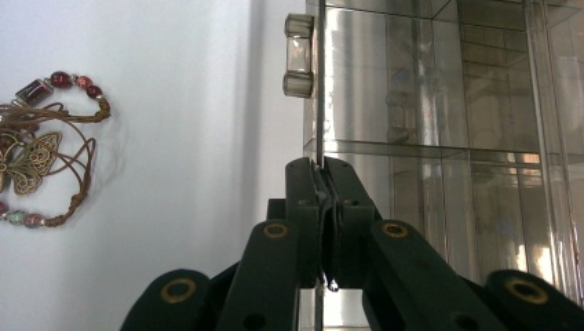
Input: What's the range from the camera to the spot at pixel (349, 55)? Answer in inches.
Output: Roughly 8.6 inches
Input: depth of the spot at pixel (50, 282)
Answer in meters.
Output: Roughly 0.161 meters
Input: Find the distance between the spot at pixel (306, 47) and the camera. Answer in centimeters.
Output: Roughly 10.2 centimeters
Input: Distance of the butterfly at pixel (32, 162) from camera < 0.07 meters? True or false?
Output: False
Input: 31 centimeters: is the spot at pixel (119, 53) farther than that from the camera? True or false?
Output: False
